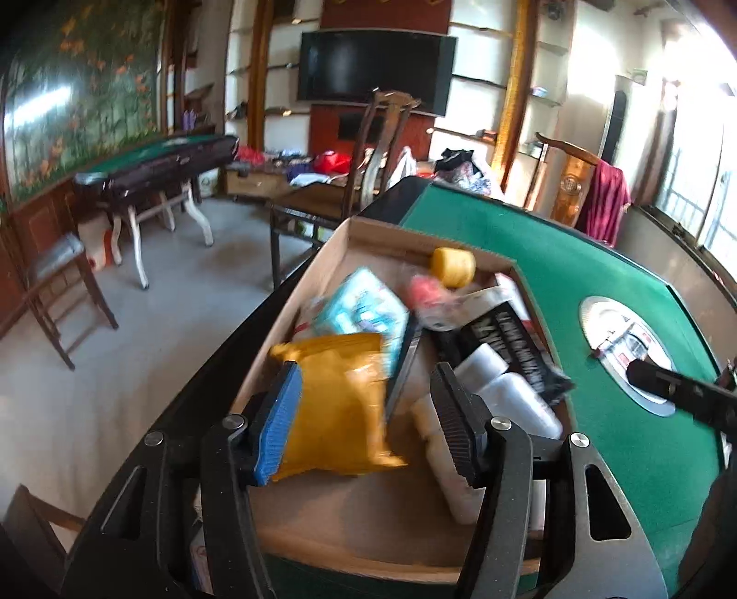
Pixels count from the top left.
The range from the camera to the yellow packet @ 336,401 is 12.4 centimetres.
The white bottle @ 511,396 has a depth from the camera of 13.8 centimetres.
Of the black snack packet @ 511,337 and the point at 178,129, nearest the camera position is the black snack packet @ 511,337.
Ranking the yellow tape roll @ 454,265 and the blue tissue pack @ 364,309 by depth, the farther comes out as the yellow tape roll.
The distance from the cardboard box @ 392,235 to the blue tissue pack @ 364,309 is 14.5 centimetres.
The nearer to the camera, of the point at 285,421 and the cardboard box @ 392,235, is the point at 285,421.
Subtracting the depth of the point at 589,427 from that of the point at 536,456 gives -11.4 centimetres.
